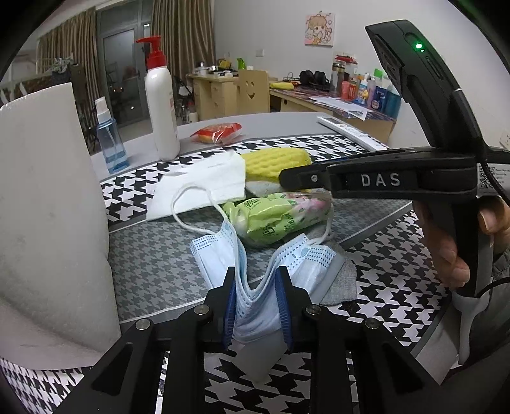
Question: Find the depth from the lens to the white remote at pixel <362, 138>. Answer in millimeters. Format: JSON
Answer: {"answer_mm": 342}

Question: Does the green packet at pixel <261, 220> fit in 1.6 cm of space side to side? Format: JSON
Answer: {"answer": false}

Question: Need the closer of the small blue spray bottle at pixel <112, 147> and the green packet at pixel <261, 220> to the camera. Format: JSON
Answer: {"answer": "green packet"}

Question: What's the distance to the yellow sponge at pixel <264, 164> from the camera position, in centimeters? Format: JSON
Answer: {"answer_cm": 17.4}

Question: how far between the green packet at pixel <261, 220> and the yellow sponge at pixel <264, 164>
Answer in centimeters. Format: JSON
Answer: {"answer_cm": 6.3}

